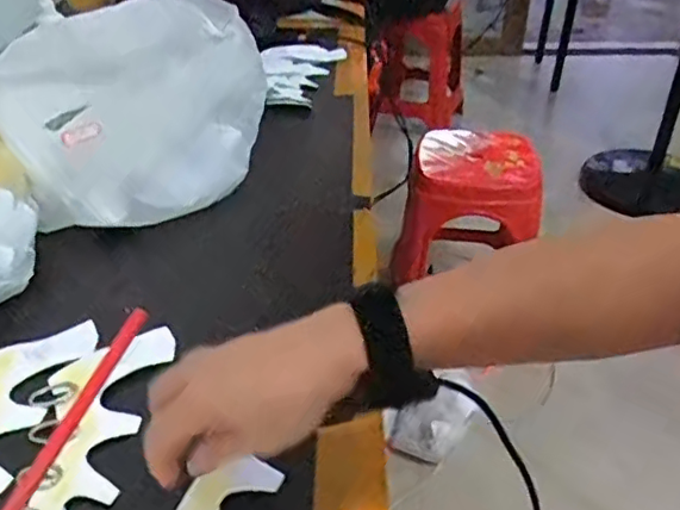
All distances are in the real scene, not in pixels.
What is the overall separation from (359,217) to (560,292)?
15.81 inches

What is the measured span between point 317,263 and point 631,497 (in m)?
0.984

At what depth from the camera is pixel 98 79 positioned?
27.45 inches

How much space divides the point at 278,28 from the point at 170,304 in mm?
781

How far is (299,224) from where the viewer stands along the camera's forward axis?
28.53 inches

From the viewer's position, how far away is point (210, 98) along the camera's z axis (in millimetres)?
709

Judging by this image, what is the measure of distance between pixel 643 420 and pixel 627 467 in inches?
4.51

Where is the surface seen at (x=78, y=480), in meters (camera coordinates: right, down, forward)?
(-0.170, 0.147, 0.426)

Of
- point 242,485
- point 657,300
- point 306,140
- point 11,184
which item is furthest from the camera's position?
point 306,140

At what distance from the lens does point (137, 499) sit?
0.415m

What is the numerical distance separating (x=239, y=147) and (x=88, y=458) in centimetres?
40.9

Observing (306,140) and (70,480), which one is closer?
(70,480)

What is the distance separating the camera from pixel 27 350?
1.728 ft

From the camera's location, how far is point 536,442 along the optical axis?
1.356 metres

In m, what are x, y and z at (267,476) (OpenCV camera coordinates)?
(-0.047, 0.142, 0.423)

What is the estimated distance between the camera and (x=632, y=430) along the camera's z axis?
1.293 m

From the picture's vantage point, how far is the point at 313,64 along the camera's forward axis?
3.690ft

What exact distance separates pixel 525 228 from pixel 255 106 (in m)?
0.957

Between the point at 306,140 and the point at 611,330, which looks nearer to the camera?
the point at 611,330

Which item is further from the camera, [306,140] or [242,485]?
[306,140]

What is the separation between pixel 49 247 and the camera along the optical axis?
65.9cm

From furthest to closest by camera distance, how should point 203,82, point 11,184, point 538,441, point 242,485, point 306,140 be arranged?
point 538,441 > point 306,140 > point 203,82 > point 11,184 > point 242,485

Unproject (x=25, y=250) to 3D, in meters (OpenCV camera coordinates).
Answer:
(-0.280, -0.004, 0.595)
